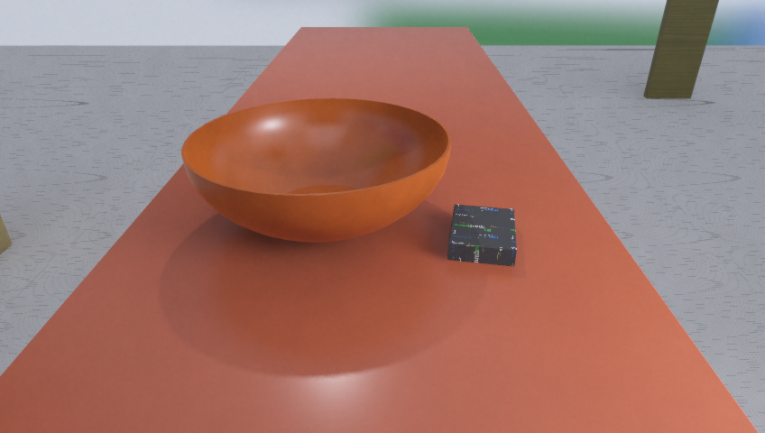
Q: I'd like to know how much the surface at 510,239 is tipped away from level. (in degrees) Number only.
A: 0
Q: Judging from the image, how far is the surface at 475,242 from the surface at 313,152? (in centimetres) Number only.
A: 24.9
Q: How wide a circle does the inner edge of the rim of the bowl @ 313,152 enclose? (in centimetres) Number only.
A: 25.4
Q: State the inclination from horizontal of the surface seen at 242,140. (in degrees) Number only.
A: 65
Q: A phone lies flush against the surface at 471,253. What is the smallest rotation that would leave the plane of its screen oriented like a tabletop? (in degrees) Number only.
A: 90
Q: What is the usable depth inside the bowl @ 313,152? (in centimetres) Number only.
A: 8.3
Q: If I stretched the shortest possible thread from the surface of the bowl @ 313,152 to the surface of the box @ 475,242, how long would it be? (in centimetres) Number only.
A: 3.4
